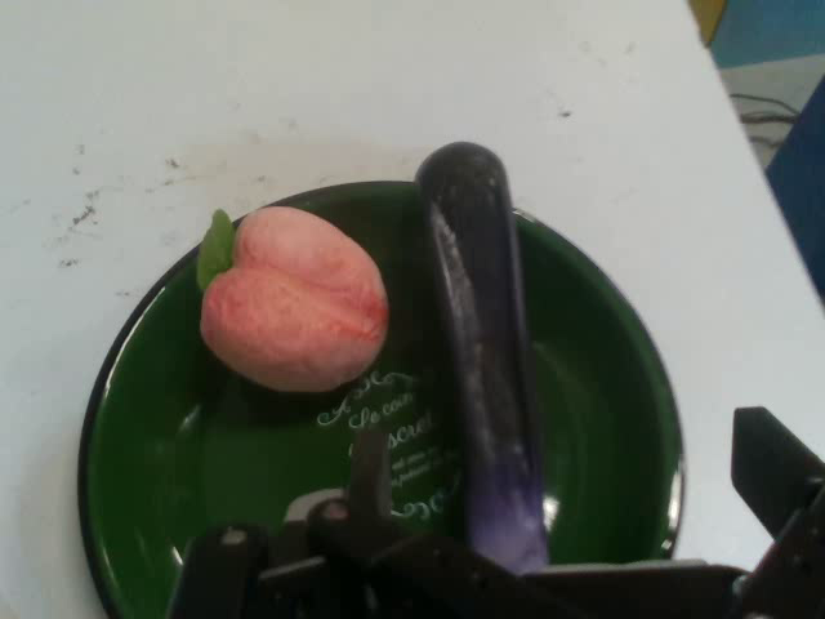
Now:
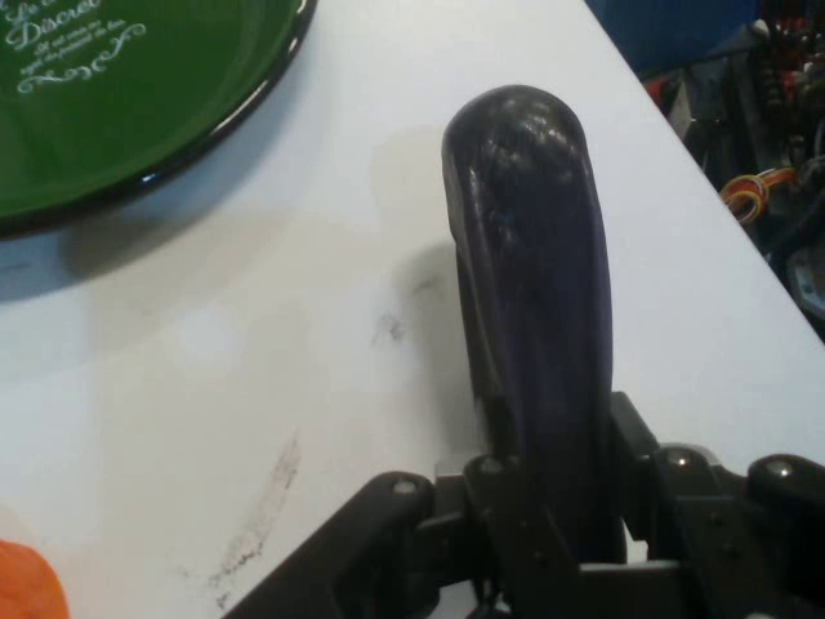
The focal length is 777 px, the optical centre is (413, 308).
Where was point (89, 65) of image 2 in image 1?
[427, 502]
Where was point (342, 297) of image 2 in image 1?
out of view
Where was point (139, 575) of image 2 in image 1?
out of view
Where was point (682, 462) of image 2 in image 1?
out of view
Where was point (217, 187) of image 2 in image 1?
out of view
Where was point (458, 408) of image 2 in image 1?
out of view
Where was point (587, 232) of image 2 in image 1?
out of view
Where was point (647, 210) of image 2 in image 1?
out of view
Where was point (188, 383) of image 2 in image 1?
out of view
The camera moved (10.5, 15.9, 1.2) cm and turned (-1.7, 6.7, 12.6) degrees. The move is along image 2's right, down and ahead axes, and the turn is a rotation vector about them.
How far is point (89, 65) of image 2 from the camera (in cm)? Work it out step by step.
In image 1: (427, 502)
Lens distortion: small
Corrected for the turn = (427, 502) rotated by (1.7, -6.7, -12.6) degrees = (376, 480)
Parallax in y = 480 - 65 = 415 px
Pixels from centre = 480 - 308 = 172 px
Depth = (focal length * move down - pixels from centre * move ahead) / parallax = (777 * 15.9 - 172 * 1.2) / 415 = (12354.3 - 206.4) / 415 = 12147.9 / 415 = 29.3 cm
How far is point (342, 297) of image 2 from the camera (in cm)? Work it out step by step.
In image 1: out of view, so can't triangulate
Estimated depth ≈ 25.7 cm
